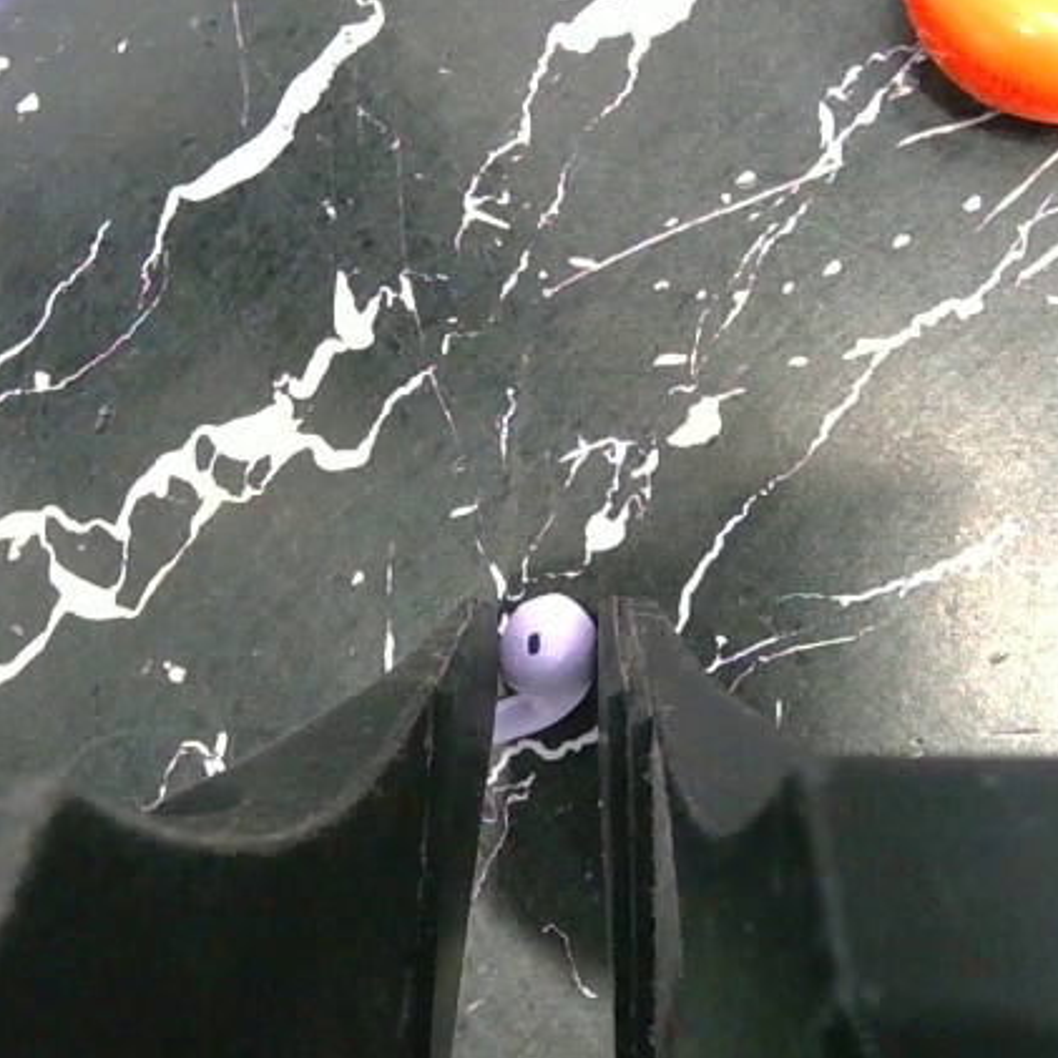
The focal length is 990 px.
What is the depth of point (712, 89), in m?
0.154
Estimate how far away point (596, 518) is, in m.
0.156
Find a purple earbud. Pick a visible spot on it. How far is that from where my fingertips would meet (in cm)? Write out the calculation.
Where the fingertips would meet: pixel (546, 616), depth: about 14.9 cm
Purple earbud: pixel (551, 634), depth: about 14.8 cm
Forward = object depth - fingertip depth = 14.8 - 14.9 = -0.1 cm
Right of the fingertips: about 0.1 cm
Down from the fingertips: about 0.3 cm
Distance = sqrt(forward^2 + right^2 + down^2) = sqrt((-0.1)^2 + 0.1^2 + 0.3^2) = 0.3 cm
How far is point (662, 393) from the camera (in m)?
0.154
